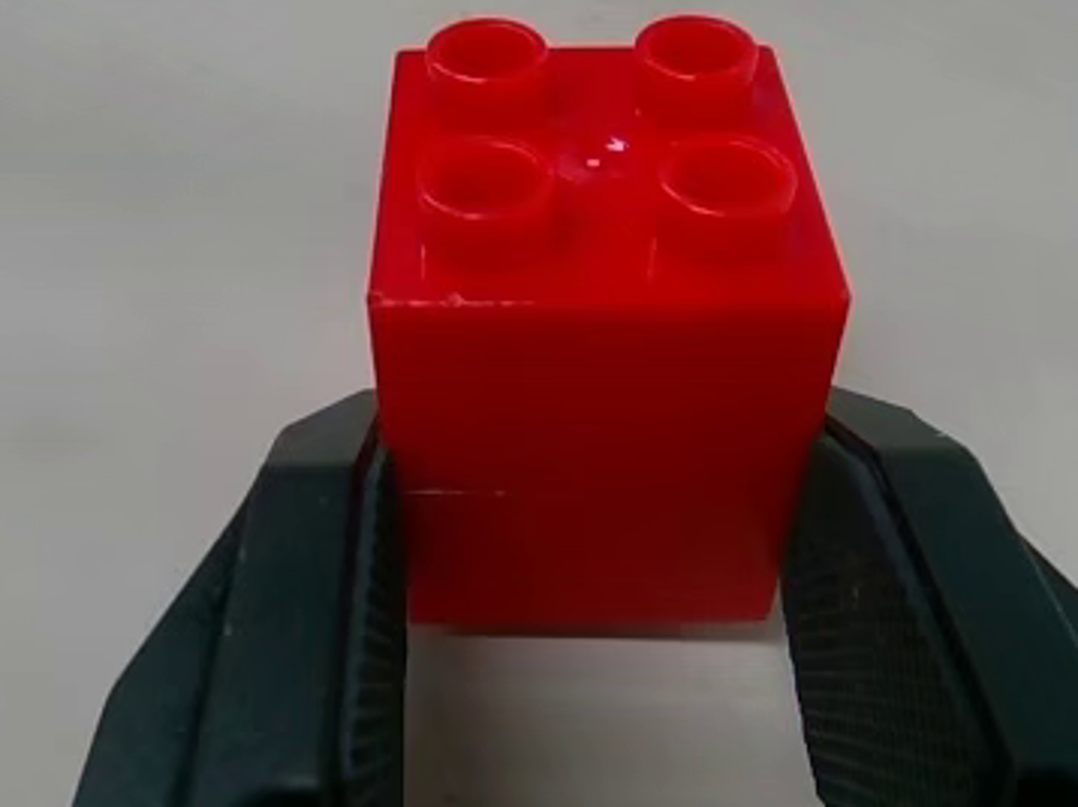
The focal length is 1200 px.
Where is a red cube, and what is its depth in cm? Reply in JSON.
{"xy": [612, 296], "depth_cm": 7.3}
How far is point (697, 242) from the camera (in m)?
0.074
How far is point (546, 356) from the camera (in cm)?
7.5
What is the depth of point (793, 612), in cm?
8.7
